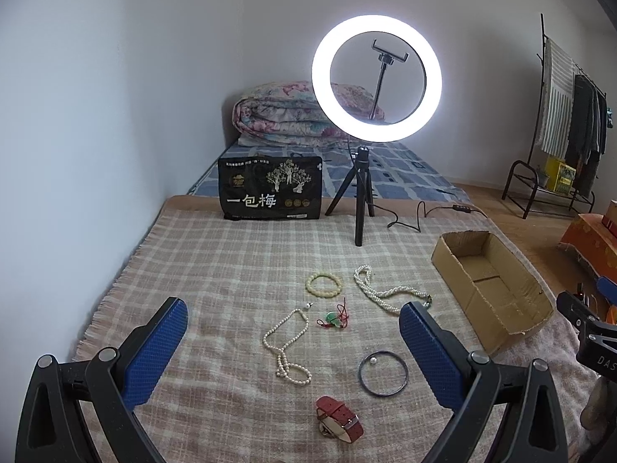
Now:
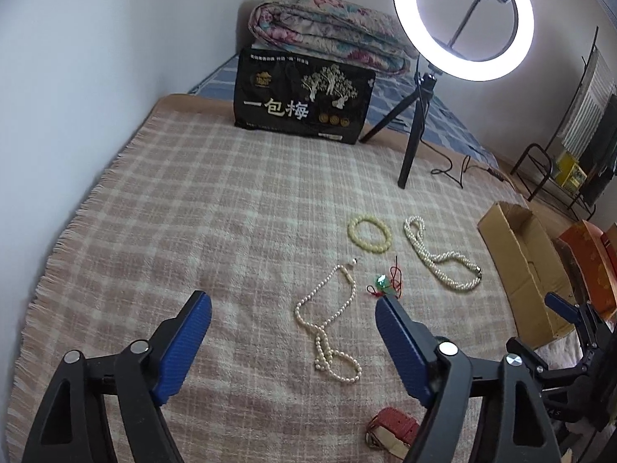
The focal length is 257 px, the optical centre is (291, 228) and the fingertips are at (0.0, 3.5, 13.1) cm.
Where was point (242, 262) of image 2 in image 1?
[228, 311]
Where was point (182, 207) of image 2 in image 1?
[188, 280]
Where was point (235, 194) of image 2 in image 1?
[224, 269]
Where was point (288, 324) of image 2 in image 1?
[257, 348]
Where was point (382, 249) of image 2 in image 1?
[333, 294]
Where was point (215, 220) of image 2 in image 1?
[210, 287]
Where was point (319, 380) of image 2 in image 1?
[279, 383]
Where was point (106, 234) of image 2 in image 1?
[136, 298]
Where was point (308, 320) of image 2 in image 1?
[272, 345]
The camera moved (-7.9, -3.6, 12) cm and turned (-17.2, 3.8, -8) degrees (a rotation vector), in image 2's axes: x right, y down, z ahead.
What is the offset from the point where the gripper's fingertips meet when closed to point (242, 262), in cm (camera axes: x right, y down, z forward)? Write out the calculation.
Same point in image 1: (228, 311)
Lens distortion: too large to triangulate
Depth by eye ≈ 25.5 cm
Right of the camera = (x - centre x) · depth / focal length = (242 - 291) · 25.5 / 257 = -4.9 cm
Down from the camera = (y - centre y) · depth / focal length = (262 - 228) · 25.5 / 257 = 3.4 cm
Offset = (right, down, depth) - fingertips = (-4.9, 3.4, 25.5) - (0.0, 3.5, 13.1) = (-4.9, -0.1, 12.4) cm
If I closed now, would that point be between the fingertips? no
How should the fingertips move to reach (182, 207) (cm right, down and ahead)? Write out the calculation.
Same point in image 1: (188, 280)
Lens distortion: too large to triangulate
Depth by eye ≈ 28.5 cm
Right of the camera ≈ -12.9 cm
Down from the camera ≈ -2.5 cm
Offset = (right, down, depth) - fingertips = (-12.9, -2.5, 28.5) - (0.0, 3.5, 13.1) = (-12.9, -6.0, 15.4) cm
If I closed now, would that point be between the fingertips? no
